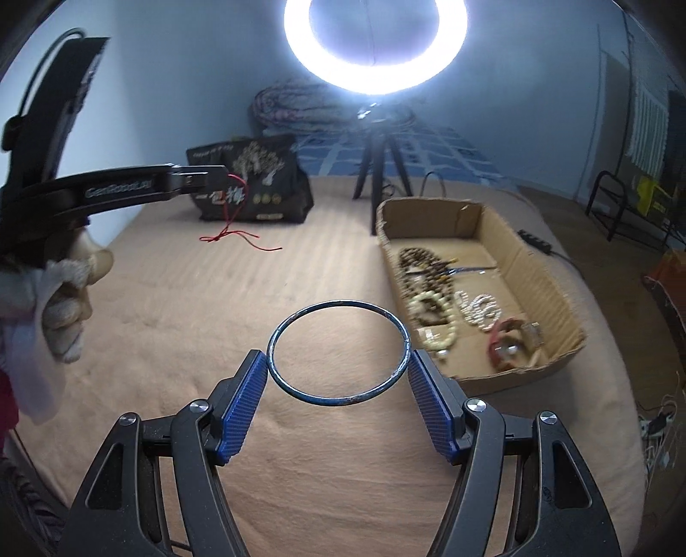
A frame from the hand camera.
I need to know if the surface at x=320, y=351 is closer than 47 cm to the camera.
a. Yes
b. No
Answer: a.
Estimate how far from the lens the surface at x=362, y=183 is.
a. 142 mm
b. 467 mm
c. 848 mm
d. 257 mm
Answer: b.
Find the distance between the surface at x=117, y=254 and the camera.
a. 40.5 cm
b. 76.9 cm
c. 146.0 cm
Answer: a.
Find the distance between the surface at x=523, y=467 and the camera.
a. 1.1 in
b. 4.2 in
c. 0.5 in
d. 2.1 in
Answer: d.
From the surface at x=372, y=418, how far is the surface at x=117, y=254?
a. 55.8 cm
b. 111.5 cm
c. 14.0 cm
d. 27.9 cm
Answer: a.
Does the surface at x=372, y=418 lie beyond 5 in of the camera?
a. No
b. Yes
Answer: b.
